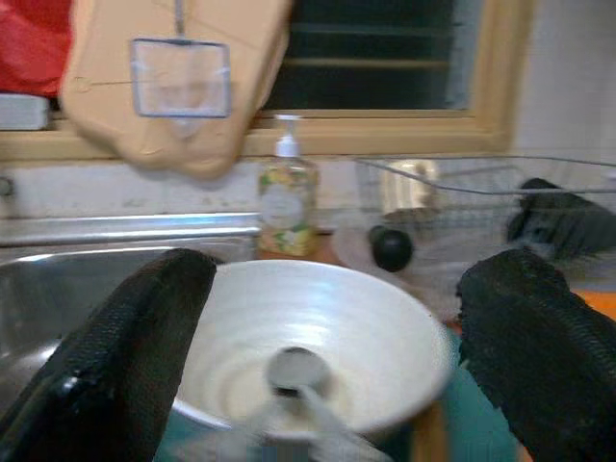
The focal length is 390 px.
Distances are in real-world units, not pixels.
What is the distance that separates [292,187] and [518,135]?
0.42m

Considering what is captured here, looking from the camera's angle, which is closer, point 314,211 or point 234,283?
point 234,283

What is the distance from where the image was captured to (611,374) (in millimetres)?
57

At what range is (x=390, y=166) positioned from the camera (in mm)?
541

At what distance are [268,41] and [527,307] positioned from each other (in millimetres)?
581

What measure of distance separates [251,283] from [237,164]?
1.156 feet

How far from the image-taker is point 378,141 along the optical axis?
2.035 ft

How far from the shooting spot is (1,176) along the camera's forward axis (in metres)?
0.56

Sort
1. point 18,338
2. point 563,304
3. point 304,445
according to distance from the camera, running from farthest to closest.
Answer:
1. point 18,338
2. point 304,445
3. point 563,304

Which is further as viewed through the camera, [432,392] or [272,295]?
[272,295]

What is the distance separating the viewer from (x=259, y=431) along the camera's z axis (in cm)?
13.6

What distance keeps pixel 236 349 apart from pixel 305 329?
1.95 inches

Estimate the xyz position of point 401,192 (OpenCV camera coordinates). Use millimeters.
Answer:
(128, -46, 521)

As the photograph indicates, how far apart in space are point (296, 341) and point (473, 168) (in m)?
0.50

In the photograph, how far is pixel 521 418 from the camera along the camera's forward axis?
7.3 centimetres

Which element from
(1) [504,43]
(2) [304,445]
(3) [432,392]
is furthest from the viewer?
(1) [504,43]

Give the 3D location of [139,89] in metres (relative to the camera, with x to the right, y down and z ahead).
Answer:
(-0.221, -0.181, 0.507)

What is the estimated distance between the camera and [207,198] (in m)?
0.61

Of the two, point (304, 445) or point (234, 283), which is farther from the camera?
point (234, 283)

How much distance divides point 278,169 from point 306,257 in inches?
4.68

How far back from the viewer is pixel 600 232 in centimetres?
41.3

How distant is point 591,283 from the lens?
1.340ft

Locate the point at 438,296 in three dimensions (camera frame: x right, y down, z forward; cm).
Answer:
(12.8, 6.8, 37.6)
